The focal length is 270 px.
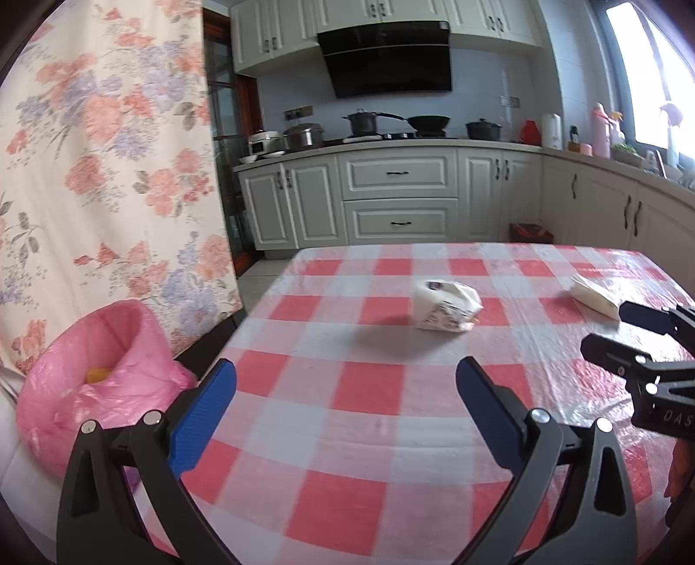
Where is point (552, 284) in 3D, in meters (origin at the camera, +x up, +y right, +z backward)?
(0.002, 0.291, -0.297)

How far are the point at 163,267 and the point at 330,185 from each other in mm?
1366

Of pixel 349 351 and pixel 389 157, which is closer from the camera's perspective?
pixel 349 351

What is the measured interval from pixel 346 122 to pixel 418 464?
2.20m

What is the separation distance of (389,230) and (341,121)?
1009mm

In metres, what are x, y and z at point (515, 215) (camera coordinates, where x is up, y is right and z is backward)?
(0.448, 1.080, -1.425)

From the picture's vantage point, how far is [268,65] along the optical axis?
1531 mm

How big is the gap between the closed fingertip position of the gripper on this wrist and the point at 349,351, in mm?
131

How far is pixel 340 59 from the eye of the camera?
1.41 metres

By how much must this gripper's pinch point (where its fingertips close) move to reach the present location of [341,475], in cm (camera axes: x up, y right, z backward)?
(-9.4, -0.3, -1.9)

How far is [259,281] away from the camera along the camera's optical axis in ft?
5.99

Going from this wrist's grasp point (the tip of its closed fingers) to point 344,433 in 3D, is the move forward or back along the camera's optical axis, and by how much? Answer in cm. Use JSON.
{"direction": "forward", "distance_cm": 4.9}

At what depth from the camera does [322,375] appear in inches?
9.26

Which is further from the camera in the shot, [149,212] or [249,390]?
[149,212]

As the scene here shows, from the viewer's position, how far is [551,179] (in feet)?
3.74

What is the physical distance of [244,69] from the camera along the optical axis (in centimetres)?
150.0

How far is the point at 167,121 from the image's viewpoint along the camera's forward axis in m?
0.42

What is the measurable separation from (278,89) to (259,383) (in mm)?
2456

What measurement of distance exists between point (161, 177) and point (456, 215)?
1.56 m

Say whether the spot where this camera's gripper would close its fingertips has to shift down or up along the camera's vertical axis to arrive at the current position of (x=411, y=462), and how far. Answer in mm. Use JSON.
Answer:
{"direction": "down", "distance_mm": 86}

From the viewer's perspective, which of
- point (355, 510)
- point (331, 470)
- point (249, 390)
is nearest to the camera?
point (355, 510)

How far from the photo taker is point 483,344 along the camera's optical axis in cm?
23.5

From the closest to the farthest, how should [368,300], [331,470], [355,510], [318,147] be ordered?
[355,510]
[331,470]
[368,300]
[318,147]

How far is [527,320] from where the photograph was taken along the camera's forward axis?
25.0 cm

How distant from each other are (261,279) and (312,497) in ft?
5.97

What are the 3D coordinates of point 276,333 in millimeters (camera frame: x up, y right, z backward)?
(-55, -80, -299)

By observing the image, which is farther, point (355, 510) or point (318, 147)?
point (318, 147)
